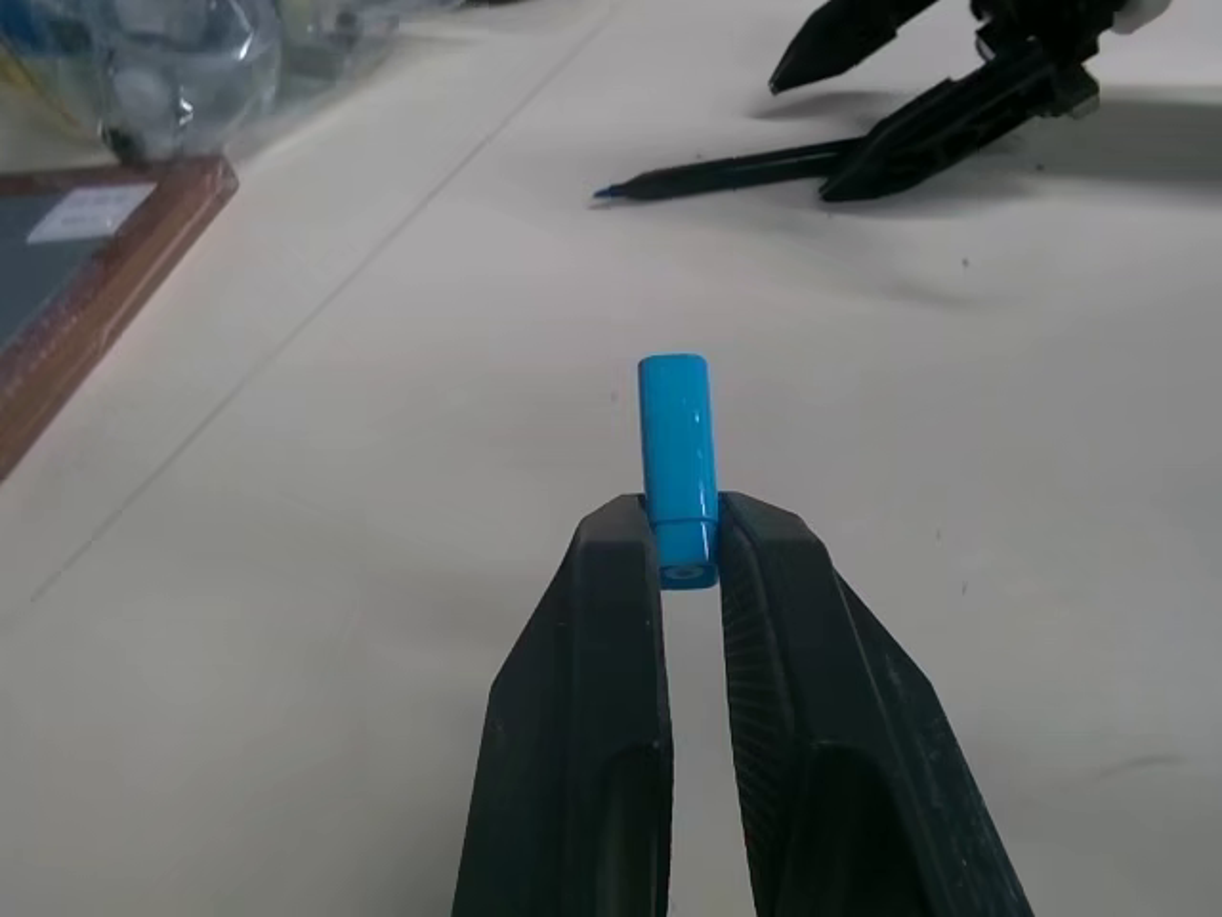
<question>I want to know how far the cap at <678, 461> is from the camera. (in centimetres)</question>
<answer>I'd estimate 9.9cm.</answer>
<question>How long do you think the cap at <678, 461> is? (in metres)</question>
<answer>around 0.033m</answer>
